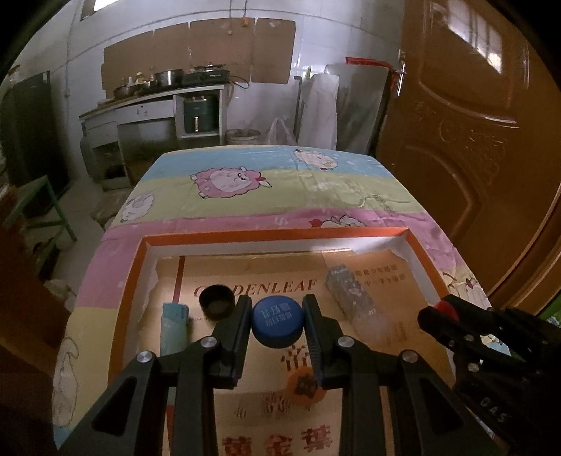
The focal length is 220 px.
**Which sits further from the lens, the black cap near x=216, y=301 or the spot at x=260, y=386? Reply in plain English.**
Of the spot at x=260, y=386 and the black cap near x=216, y=301, the one sitting further away is the black cap near x=216, y=301.

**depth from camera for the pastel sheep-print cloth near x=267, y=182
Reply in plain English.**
The z-distance from the camera to the pastel sheep-print cloth near x=267, y=182 is 33 centimetres.

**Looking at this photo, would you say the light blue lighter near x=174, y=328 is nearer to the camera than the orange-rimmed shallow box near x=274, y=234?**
Yes

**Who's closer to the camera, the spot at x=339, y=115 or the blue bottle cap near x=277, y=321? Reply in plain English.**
Between the spot at x=339, y=115 and the blue bottle cap near x=277, y=321, the one more in the foreground is the blue bottle cap near x=277, y=321.

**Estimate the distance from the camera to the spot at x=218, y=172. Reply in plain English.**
Along the camera's viewing axis, the spot at x=218, y=172 is 35 centimetres out.

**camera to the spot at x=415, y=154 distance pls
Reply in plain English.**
The camera sees the spot at x=415, y=154 at a depth of 66 centimetres.

